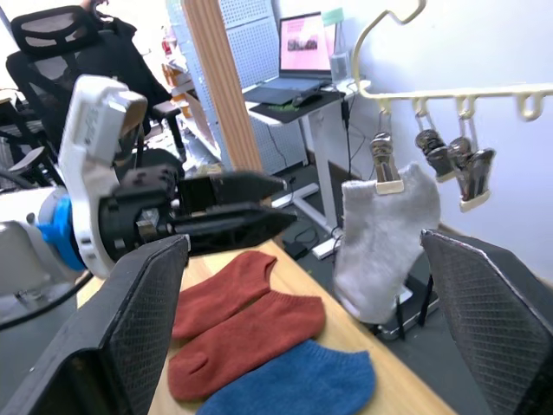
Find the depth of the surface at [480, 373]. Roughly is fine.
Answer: About 76 millimeters.
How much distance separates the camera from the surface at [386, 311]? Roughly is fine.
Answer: About 353 millimeters.
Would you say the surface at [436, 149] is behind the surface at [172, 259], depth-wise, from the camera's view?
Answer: Yes.
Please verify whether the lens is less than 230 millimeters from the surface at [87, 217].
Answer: Yes.
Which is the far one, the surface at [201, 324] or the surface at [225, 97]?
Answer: The surface at [225, 97].
